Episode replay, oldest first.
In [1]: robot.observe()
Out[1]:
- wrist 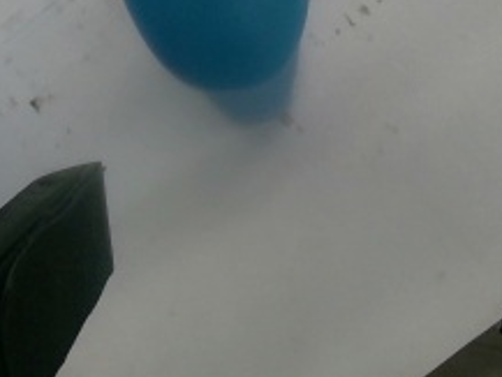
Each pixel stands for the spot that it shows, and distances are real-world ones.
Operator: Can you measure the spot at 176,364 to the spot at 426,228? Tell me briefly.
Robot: Around 16.2 centimetres.
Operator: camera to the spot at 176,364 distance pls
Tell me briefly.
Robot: 29.6 centimetres, roughly.
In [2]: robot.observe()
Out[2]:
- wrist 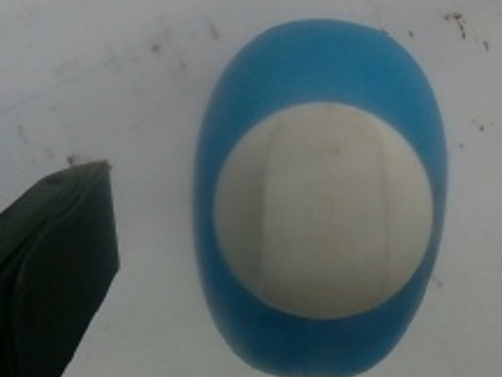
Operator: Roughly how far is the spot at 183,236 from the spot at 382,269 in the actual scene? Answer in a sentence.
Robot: I get 20.9 centimetres.
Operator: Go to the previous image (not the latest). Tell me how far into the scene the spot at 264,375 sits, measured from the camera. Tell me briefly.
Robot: 29.3 centimetres or so.
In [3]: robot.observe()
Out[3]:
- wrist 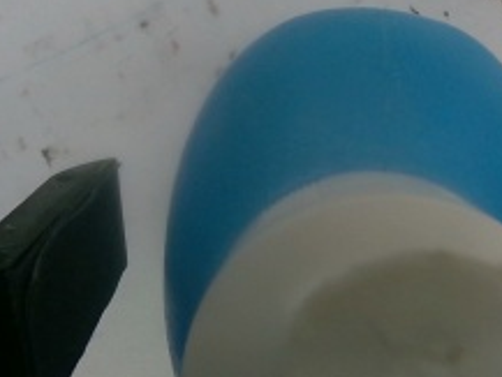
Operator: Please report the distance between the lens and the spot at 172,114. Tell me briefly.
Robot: Roughly 22.8 centimetres from the viewpoint.
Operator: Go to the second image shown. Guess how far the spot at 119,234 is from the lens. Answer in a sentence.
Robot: That's 27.7 centimetres.
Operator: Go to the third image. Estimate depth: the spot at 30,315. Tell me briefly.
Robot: 6.8 centimetres from the camera.
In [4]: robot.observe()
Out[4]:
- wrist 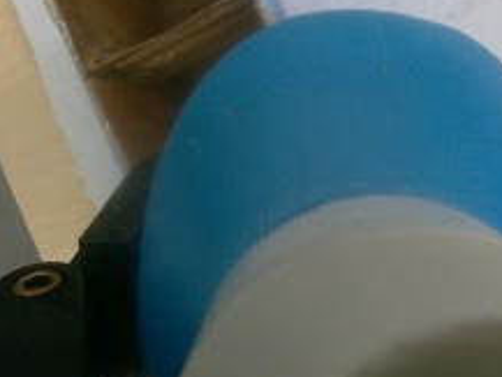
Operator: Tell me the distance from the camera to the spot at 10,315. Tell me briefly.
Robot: Looks like 7.8 centimetres.
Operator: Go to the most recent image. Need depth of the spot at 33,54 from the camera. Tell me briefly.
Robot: Around 46.4 centimetres.
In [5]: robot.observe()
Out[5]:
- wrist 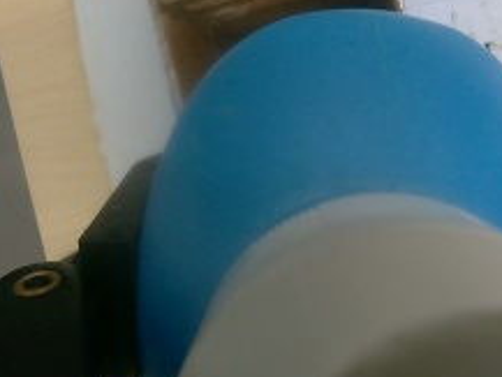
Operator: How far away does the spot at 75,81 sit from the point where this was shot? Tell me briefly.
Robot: Roughly 42.0 centimetres.
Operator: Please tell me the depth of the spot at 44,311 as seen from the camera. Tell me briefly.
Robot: Maybe 7.8 centimetres.
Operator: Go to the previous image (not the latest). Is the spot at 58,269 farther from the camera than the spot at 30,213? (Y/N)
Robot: N
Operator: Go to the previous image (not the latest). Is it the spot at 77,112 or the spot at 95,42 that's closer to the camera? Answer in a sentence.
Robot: It looks like the spot at 95,42 is nearer.
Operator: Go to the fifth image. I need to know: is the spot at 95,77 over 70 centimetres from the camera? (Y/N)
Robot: N
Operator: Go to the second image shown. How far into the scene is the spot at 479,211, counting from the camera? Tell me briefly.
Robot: Looks like 25.7 centimetres.
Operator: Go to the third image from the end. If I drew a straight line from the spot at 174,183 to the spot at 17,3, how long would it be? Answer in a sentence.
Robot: They're about 10.9 centimetres apart.
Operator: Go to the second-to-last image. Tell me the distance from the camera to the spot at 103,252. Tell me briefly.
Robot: 9.2 centimetres or so.
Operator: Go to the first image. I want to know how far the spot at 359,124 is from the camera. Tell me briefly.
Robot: About 28.0 centimetres.
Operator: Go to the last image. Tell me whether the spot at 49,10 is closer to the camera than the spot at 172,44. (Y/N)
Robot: N
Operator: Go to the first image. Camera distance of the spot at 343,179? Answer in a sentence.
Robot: It's 28.3 centimetres away.
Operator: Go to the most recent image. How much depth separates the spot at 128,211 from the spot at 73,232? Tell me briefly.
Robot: Just about 34.5 centimetres.
